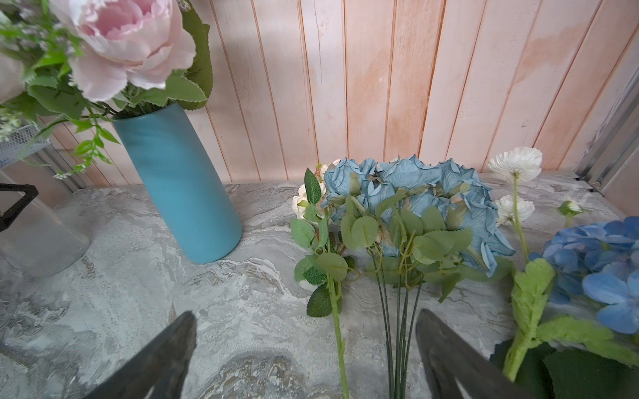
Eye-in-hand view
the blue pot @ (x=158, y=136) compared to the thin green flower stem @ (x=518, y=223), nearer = The blue pot.
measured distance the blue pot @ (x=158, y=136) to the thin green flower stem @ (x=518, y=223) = 441 millimeters.
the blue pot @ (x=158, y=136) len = 203 millimeters.
